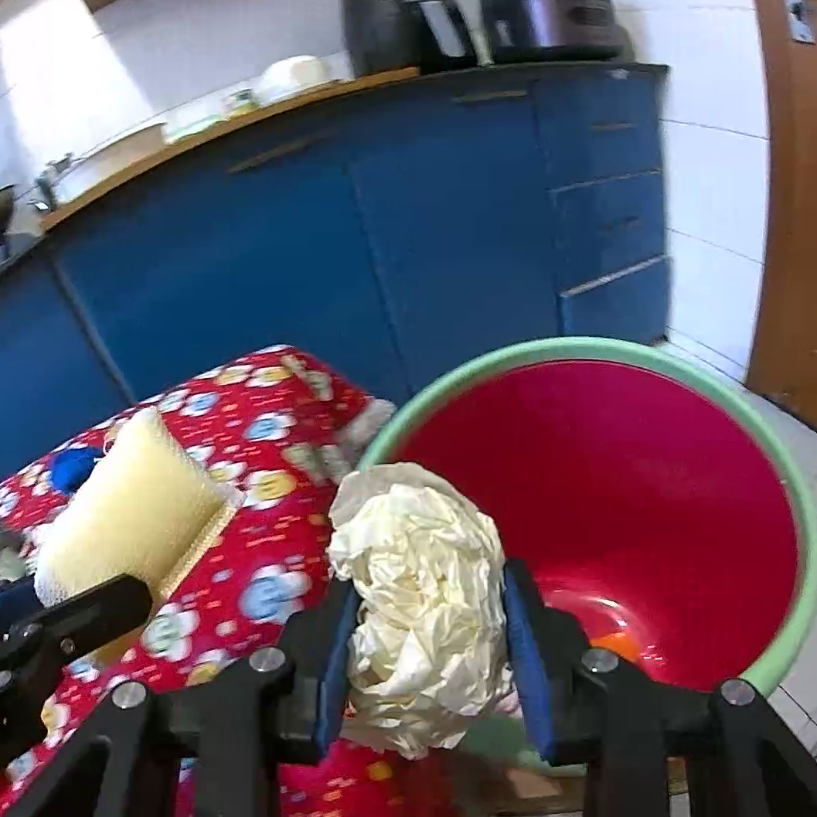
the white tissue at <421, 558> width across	0.033 m.
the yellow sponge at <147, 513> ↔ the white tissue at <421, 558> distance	0.101 m.
